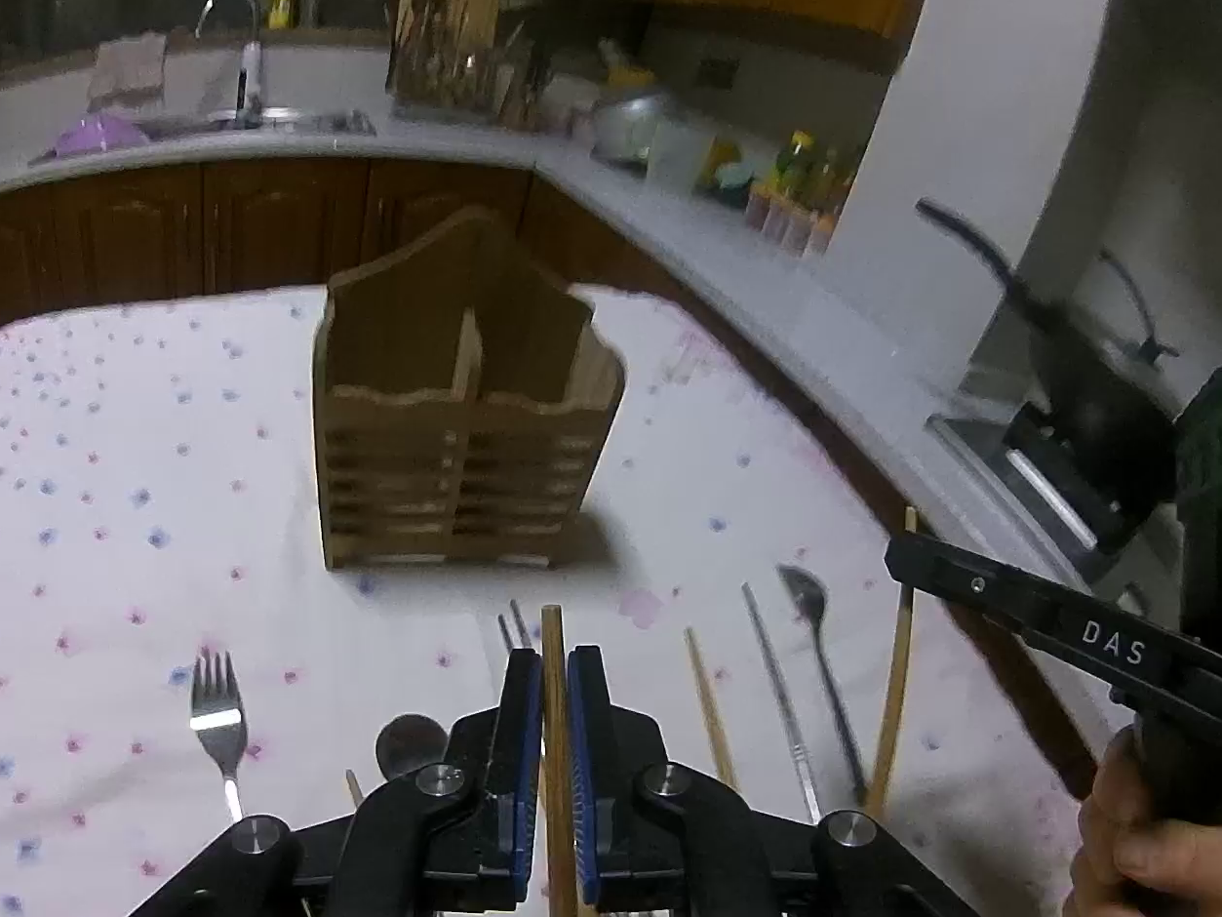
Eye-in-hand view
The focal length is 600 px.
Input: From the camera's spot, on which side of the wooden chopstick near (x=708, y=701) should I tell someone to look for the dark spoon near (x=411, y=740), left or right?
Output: left
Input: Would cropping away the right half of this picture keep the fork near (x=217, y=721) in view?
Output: yes
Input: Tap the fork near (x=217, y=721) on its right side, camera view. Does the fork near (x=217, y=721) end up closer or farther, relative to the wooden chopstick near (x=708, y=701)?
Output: farther
